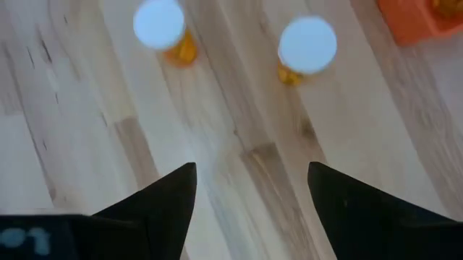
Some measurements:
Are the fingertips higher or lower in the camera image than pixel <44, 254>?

The fingertips are higher in the camera image.

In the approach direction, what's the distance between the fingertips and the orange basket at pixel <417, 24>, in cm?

Approximately 12.5 centimetres.

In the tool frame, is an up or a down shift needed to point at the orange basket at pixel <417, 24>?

Move up.

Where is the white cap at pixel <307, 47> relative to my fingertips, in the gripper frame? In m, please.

Shift 0.049 metres to the right, 0.056 metres up and 0.102 metres forward.

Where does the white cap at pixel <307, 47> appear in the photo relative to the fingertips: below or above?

The white cap at pixel <307, 47> appears above the fingertips in the photo.

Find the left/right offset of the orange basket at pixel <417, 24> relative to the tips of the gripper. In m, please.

Just about 0.149 metres to the right.

